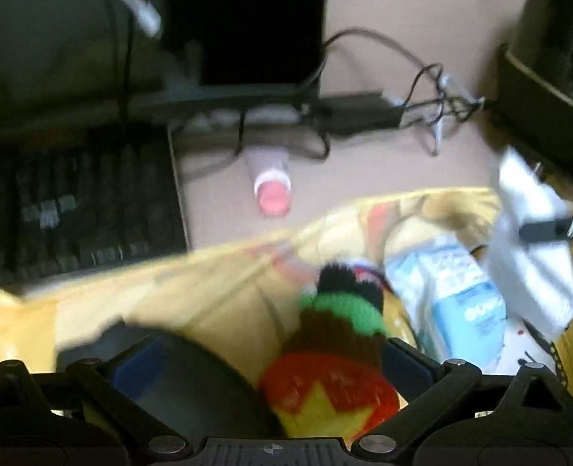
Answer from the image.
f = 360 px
Operator: depth from camera for pixel (151, 30)
(A) 0.223 m (B) 0.480 m (C) 1.031 m
Robot: A
Operator: Is pixel (513, 421) further back in the scene than pixel (210, 297)?
(A) No (B) Yes
Robot: A
Operator: Compare pixel (539, 241) with pixel (96, 238): which one is closer to the camera?
(A) pixel (539, 241) (B) pixel (96, 238)
Robot: A
Operator: Please compare pixel (555, 227) and pixel (73, 197) and say which is nearer to the camera.
(A) pixel (555, 227) (B) pixel (73, 197)
Robot: A
Operator: How far is pixel (151, 30) located from pixel (210, 297)?
(A) 0.071 m (B) 0.121 m (C) 0.206 m
Robot: C
Operator: Tell me the distance between pixel (539, 241) and pixel (73, 197).
(A) 0.765 m (B) 0.359 m (C) 0.168 m (D) 1.631 m
Robot: B
Operator: Straight-line distance, pixel (513, 421) to pixel (555, 227)?
(A) 0.116 m (B) 0.194 m
Robot: B
